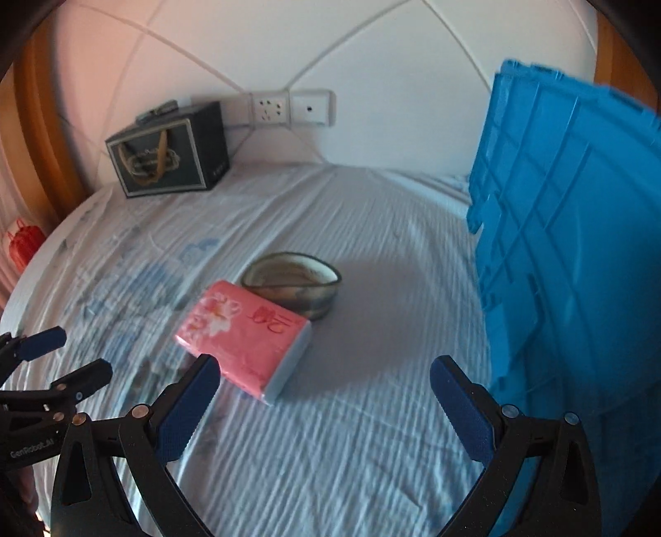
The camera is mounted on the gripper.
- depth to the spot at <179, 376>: 9 inches.
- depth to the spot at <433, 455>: 7 inches.
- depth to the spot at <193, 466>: 7 inches.
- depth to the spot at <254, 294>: 10 inches.
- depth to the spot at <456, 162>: 19 inches.
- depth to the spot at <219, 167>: 19 inches.
